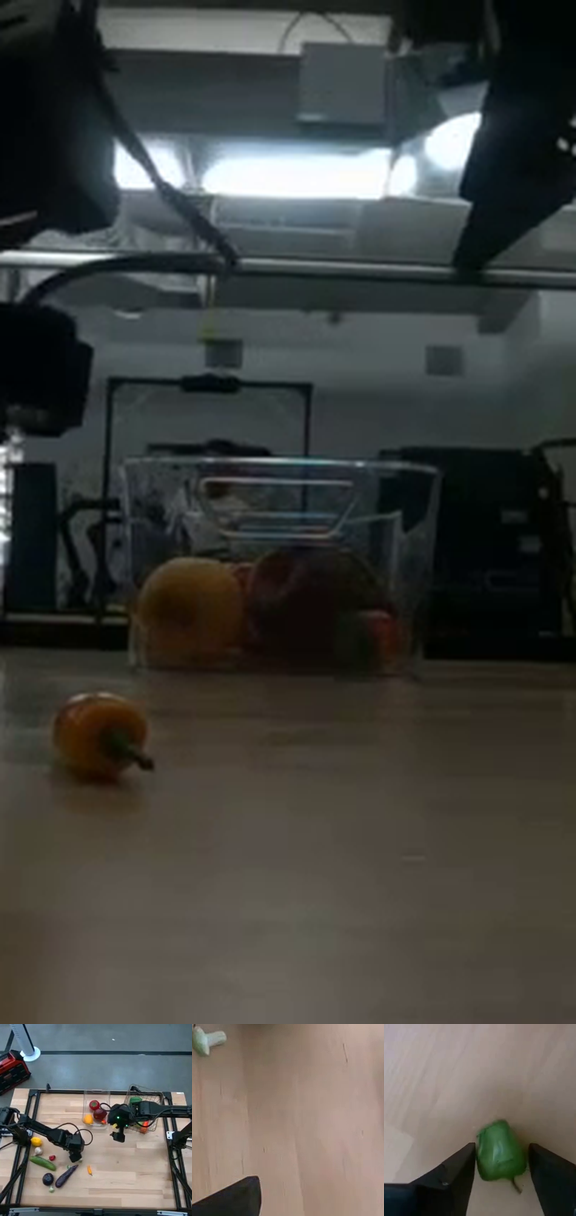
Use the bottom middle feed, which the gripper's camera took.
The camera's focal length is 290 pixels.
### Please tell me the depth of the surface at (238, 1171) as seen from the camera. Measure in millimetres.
317mm

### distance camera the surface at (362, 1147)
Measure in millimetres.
300mm

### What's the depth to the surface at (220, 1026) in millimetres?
353mm

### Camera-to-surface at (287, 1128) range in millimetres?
317mm

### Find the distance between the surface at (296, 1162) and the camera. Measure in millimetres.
308mm

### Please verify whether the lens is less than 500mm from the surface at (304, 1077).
yes

